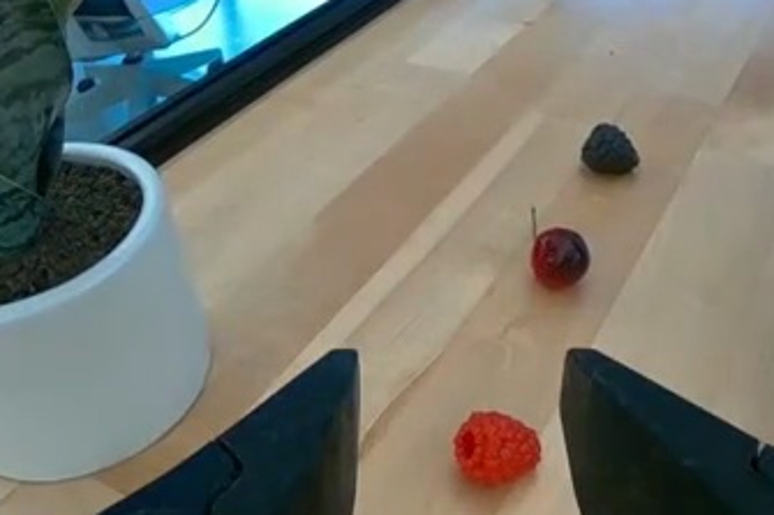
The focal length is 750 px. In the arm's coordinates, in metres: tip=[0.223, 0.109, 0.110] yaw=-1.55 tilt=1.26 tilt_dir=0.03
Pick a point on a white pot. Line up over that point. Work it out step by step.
White pot: at (56, 377)
Going straight down, the gripper lands: below the image
Offset right in the image: about -0.111 m
Offset up in the image: about 0.074 m
Image right, in the arm's axes = (cos(yaw), sin(yaw)) = (cos(-1.55), sin(-1.55)) = (0.021, -1.000)
Image up, in the arm's axes = (-sin(yaw), cos(yaw)) = (1.000, 0.021)
Move = offset right * image right + offset up * image up = -0.111 * (0.021, -1.000) + 0.074 * (1.000, 0.021) = (0.072, 0.113) m
Goal = tip + move = (0.223, 0.109) + (0.072, 0.113) = (0.295, 0.222) m
Distance to move = sqrt(0.072^2 + 0.113^2) = 0.134 m
Lined up before moving (within 0.02 m)? 0.134 >= 0.02, so no
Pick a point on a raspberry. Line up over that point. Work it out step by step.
Raspberry: at (497, 449)
Going straight down, the gripper lands: below the image
Offset right in the image: about 0.017 m
Offset up in the image: about 0.070 m
Image right, in the arm's axes = (cos(yaw), sin(yaw)) = (cos(-1.55), sin(-1.55)) = (0.021, -1.000)
Image up, in the arm's axes = (-sin(yaw), cos(yaw)) = (1.000, 0.021)
Move = offset right * image right + offset up * image up = 0.017 * (0.021, -1.000) + 0.070 * (1.000, 0.021) = (0.070, -0.016) m
Goal = tip + move = (0.223, 0.109) + (0.070, -0.016) = (0.293, 0.093) m
Distance to move = sqrt(0.070^2 + (-0.016)^2) = 0.072 m
Lined up before moving (within 0.02 m)? 0.072 >= 0.02, so no
